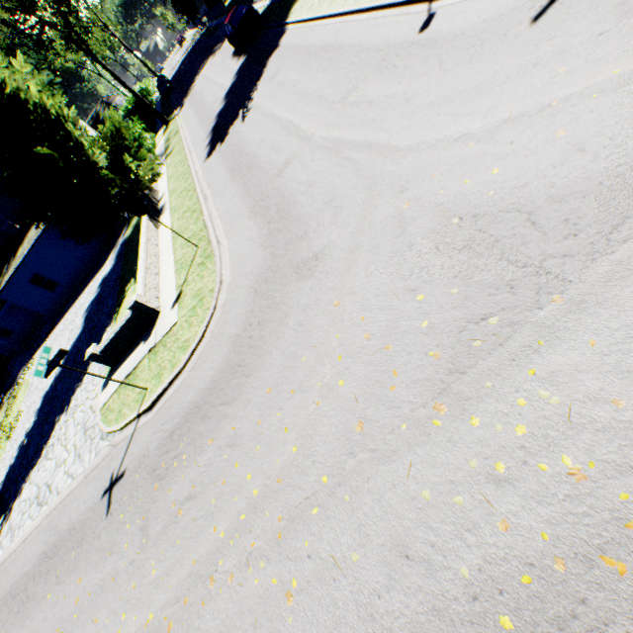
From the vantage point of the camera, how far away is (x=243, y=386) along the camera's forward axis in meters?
6.26

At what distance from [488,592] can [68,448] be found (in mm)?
12690

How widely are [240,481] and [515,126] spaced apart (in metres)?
7.09

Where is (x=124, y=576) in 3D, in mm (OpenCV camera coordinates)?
(-3709, 5005, 6102)

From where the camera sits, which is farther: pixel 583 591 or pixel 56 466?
pixel 56 466

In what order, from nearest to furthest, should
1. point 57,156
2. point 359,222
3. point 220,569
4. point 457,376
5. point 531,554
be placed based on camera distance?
point 531,554 → point 457,376 → point 220,569 → point 359,222 → point 57,156

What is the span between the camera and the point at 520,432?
3.19 meters

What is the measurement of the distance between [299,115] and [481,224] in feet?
28.4

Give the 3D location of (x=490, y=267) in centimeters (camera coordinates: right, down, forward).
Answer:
(227, -64, 413)

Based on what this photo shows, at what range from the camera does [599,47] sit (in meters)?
4.48

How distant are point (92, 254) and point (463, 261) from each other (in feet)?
85.1

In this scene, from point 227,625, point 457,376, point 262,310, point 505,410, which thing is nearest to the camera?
point 505,410

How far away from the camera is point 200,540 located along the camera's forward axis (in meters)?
5.25

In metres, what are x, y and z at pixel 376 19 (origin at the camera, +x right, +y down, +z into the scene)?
(1.89, -9.41, 10.02)

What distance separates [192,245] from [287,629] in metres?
10.7

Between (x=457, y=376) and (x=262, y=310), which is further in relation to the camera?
(x=262, y=310)

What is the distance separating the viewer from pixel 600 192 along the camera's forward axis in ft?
12.1

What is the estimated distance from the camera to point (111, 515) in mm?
7277

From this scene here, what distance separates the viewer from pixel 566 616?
2.51 m

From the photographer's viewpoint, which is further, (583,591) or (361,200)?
(361,200)

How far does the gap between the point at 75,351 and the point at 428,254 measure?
1785cm

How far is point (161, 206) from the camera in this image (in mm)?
17219

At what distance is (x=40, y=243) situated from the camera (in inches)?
829
